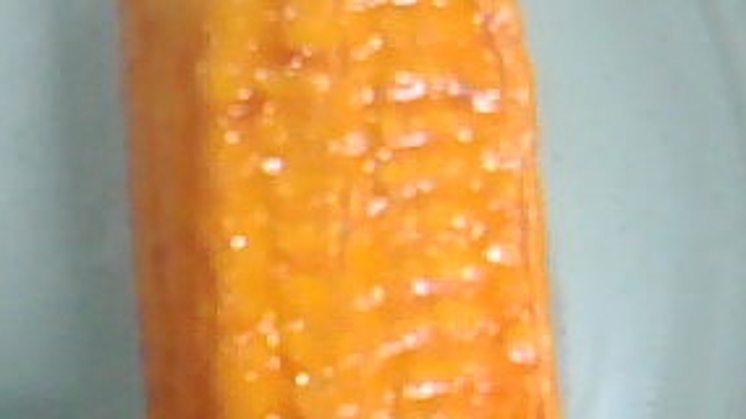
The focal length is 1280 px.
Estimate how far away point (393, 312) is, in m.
0.101
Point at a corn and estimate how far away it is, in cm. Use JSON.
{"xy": [341, 271], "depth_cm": 10.1}
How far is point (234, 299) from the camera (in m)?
0.101
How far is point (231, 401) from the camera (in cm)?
10.0
